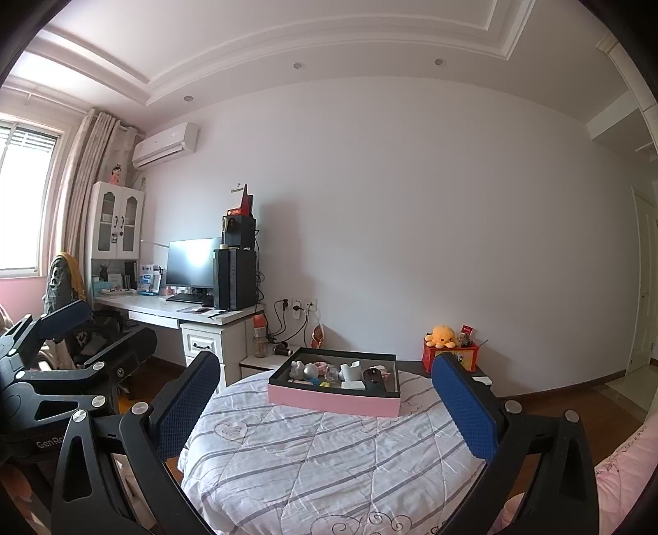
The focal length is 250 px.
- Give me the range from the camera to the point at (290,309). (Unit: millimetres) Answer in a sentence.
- Seen from the camera, the point at (290,309) lies at a depth of 1702 millimetres.
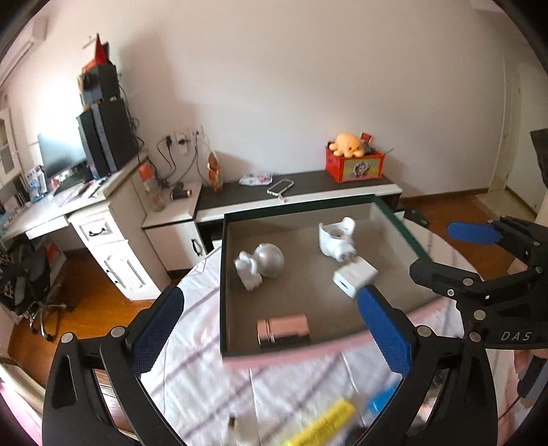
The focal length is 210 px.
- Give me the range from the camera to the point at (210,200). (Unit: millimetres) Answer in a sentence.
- Seen from the camera, the point at (210,200) lies at a depth of 1120 millimetres.
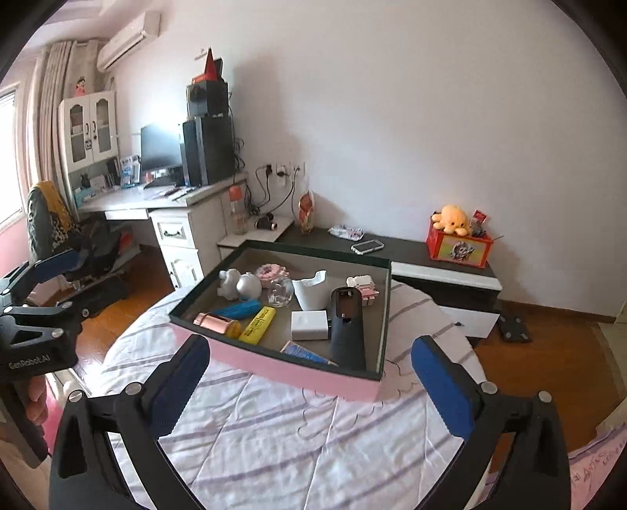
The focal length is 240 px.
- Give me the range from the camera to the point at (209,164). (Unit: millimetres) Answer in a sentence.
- Seen from the camera, the point at (209,164) lies at a depth of 1073 millimetres.
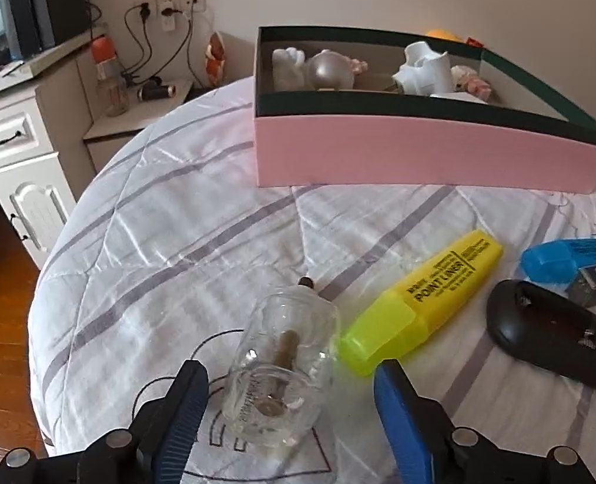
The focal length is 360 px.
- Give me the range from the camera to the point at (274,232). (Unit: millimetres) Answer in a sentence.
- Seen from the camera, the point at (274,232) lies at a depth of 182 millimetres.
